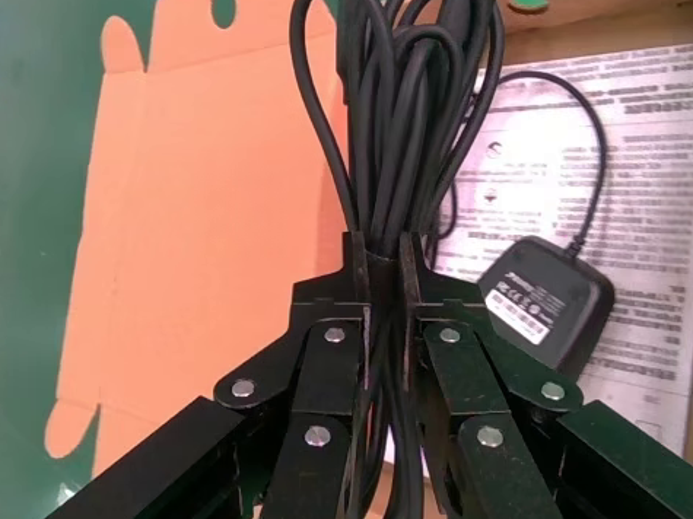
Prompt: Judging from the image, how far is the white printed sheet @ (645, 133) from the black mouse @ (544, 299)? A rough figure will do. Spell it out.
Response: Eight centimetres.

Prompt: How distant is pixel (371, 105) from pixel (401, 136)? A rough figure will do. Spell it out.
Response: One centimetre.

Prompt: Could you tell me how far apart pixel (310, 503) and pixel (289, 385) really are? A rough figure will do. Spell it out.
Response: Three centimetres.

